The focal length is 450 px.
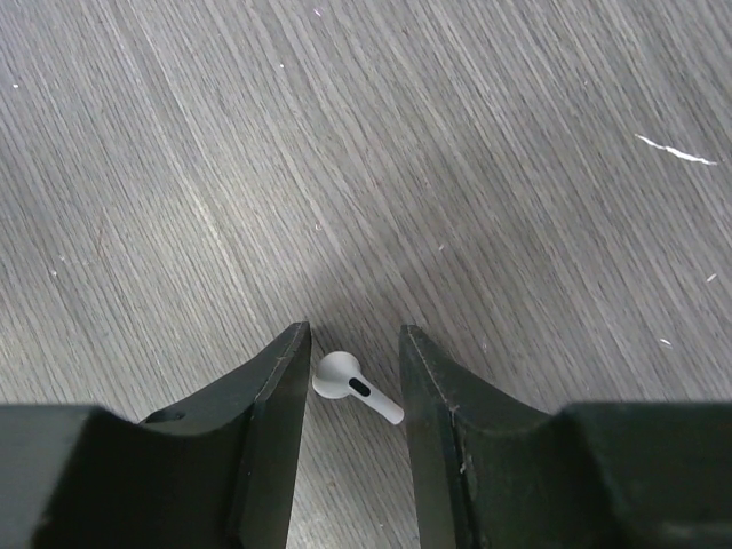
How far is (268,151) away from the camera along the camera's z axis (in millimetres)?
157

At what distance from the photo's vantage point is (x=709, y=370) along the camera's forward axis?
0.14 meters

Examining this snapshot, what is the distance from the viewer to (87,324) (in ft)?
0.54

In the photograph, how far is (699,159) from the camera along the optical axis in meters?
0.14

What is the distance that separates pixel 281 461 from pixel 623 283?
0.12 meters

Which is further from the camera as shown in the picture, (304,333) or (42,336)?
(42,336)

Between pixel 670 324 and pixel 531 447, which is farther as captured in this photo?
pixel 670 324

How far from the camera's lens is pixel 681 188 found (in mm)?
142

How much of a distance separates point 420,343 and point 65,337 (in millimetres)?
133

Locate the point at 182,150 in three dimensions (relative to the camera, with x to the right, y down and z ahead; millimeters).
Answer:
(-64, -46, 160)

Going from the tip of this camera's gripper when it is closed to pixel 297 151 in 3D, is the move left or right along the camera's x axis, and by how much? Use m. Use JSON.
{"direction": "left", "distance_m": 0.019}

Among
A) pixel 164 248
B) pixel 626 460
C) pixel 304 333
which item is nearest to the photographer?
pixel 626 460

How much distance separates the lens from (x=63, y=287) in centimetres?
16.5

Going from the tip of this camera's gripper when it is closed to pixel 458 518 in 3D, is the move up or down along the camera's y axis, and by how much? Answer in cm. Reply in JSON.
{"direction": "down", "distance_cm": 1.7}

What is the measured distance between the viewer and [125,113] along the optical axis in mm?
163

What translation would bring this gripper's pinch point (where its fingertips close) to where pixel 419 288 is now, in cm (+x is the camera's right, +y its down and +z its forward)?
(2.2, -1.5, 0.2)

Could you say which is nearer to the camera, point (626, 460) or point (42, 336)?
point (626, 460)

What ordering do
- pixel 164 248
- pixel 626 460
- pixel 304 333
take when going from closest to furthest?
1. pixel 626 460
2. pixel 304 333
3. pixel 164 248

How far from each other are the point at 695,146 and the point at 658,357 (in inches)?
2.68

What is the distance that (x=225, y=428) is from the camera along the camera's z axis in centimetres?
6.3

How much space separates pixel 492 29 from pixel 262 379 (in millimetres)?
134

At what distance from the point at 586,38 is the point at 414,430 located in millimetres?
135

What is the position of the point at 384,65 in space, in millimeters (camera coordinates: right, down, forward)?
(9, -73, 152)

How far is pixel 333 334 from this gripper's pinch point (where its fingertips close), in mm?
8

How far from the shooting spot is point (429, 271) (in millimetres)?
151

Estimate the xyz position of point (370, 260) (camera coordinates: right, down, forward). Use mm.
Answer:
(3, -7, 153)

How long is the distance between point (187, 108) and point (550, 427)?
162 millimetres
